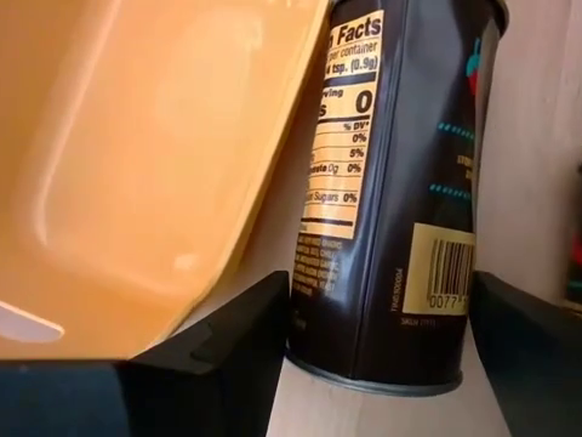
Figure out the distance from the fingertips to the yellow-and-black nutrition label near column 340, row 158. Use a full sentence.
The Euclidean distance from the gripper fingertips to the yellow-and-black nutrition label is 0.040 metres.
Figure out the distance from the fingertips to the shallow orange plastic tray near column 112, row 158. Use a full sentence.
The Euclidean distance from the gripper fingertips to the shallow orange plastic tray is 0.105 metres.
